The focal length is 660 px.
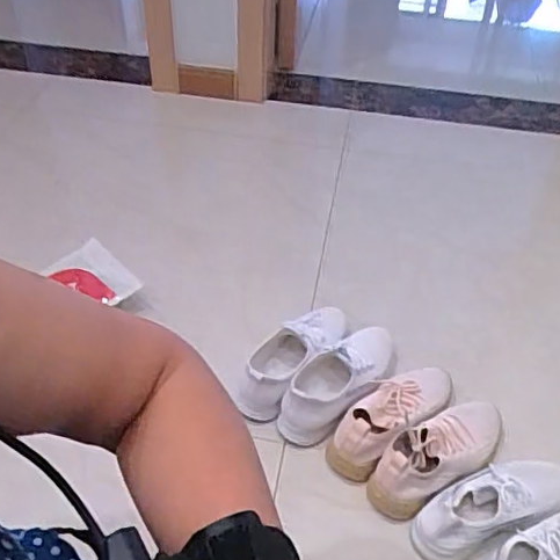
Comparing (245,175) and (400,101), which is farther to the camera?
(400,101)

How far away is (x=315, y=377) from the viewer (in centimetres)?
101.3

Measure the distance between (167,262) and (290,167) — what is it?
36.0cm

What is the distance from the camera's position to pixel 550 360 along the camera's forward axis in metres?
1.194

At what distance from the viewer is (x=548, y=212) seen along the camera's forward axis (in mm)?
1447

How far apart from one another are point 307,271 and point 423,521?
584 mm

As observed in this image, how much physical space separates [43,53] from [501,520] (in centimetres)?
174.7

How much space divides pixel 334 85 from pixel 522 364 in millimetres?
1037

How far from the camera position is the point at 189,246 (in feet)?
4.542

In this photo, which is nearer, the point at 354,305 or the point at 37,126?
the point at 354,305

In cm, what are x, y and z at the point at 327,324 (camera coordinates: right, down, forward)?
(7.9, 7.3, 109.3)

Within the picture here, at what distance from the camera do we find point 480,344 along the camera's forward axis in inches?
48.16

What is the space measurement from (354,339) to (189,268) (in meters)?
0.466

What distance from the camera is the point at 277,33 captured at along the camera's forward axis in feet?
6.717

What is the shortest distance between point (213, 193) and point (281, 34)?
0.839m

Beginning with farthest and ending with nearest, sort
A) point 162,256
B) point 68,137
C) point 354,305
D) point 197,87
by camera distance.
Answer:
point 197,87
point 68,137
point 162,256
point 354,305

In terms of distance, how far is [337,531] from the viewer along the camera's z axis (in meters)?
0.909

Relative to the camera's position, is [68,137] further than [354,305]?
Yes

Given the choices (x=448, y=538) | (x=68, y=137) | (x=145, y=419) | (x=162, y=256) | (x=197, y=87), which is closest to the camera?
(x=145, y=419)

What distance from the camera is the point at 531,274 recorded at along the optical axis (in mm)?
1328

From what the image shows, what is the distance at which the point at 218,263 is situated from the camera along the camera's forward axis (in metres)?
1.357

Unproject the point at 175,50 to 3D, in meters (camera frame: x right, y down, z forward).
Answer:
(-0.292, -0.642, 1.849)

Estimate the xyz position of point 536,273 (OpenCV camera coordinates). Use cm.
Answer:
(51.6, -1.4, 132.5)
